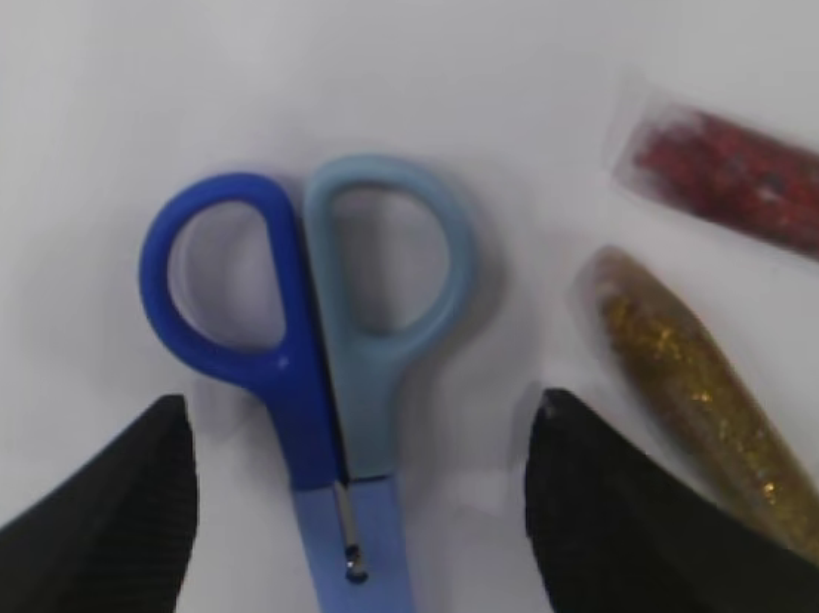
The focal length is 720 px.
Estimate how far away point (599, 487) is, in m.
0.089
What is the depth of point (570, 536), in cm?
10.0
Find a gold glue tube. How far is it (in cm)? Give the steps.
Pixel: (702, 407)
Endpoints: (673, 442), (748, 389)
Size in the image = √((748 - 673)² + (442 - 389)²) = 92 px
Actual size ≈ 1.4 cm
Distance = focal length × actual size / size in the image = 720 × 1.4 / 92 = 11.0 cm
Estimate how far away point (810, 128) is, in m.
0.110
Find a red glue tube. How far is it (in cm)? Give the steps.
Pixel: (739, 178)
Endpoints: (718, 223), (753, 129)
Size in the image = √((753 - 718)² + (223 - 129)²) = 100 px
Actual size ≈ 1.4 cm
Distance = focal length × actual size / size in the image = 720 × 1.4 / 100 = 10.1 cm
